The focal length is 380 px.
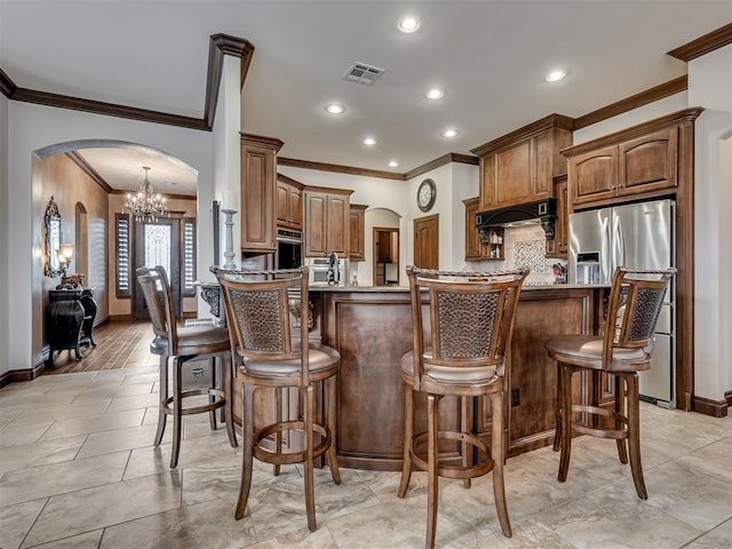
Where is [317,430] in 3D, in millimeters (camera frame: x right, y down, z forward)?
(-253, 812, 2002)

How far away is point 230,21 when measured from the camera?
2.86 meters

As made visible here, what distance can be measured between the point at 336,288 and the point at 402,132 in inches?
150

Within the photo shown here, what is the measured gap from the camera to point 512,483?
206 centimetres

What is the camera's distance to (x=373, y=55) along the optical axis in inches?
133

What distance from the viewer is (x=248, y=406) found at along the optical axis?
1716 millimetres

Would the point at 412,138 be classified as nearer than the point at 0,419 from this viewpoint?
No

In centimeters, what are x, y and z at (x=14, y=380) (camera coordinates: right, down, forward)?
(-357, 107, 391)

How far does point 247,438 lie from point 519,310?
1674 millimetres

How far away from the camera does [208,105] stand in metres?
4.19

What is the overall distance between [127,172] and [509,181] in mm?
6767

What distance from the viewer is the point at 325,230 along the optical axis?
6266mm

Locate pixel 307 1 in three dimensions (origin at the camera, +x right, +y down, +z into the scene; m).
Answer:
(-0.41, -1.89, 2.66)

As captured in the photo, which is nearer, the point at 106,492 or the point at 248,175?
the point at 106,492

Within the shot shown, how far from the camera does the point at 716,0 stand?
8.79ft

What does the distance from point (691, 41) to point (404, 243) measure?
4.87 m

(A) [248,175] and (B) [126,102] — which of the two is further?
(B) [126,102]

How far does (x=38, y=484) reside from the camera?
203cm

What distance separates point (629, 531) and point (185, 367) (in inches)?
125

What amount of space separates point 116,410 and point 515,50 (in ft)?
14.8

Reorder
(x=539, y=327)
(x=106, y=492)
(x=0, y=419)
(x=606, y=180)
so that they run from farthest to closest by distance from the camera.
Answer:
(x=606, y=180)
(x=0, y=419)
(x=539, y=327)
(x=106, y=492)

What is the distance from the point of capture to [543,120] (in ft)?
15.7

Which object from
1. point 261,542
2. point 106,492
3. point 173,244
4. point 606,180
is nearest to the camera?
point 261,542
